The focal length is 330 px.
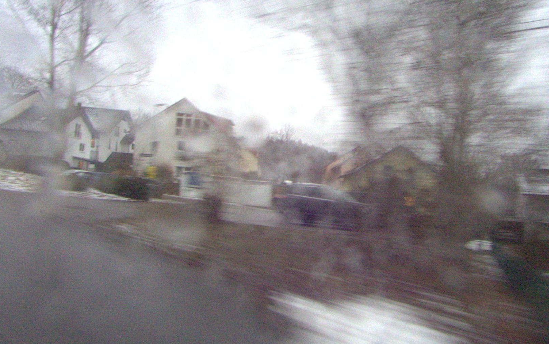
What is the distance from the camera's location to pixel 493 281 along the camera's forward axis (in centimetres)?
991

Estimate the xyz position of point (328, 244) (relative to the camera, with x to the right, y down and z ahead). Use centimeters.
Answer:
(121, 155, 730)

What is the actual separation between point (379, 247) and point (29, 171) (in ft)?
75.8

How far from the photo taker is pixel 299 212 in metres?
13.5

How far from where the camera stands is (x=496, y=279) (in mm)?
11054

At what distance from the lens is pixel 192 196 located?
1084 cm

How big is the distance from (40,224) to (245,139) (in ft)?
17.8

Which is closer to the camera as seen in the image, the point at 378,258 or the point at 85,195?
the point at 378,258

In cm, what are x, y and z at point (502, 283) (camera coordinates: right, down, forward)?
(721, 339, 1008)

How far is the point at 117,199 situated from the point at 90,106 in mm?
14186

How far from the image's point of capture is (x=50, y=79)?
76.9 ft

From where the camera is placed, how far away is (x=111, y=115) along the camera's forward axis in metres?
74.9

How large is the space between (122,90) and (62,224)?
20.9 meters

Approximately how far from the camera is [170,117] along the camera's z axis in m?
40.2

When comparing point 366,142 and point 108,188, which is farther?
point 108,188

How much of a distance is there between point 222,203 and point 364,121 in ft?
18.0

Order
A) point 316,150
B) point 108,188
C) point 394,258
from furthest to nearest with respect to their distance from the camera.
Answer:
point 108,188
point 316,150
point 394,258

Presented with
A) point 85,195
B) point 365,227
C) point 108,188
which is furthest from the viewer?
point 108,188

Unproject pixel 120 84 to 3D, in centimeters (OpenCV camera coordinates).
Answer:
(-1147, -622, 2597)

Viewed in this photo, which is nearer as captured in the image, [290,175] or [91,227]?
[91,227]

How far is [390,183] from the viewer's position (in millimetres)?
8650

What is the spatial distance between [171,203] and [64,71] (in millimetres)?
15058

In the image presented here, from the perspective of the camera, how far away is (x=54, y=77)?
23.6m
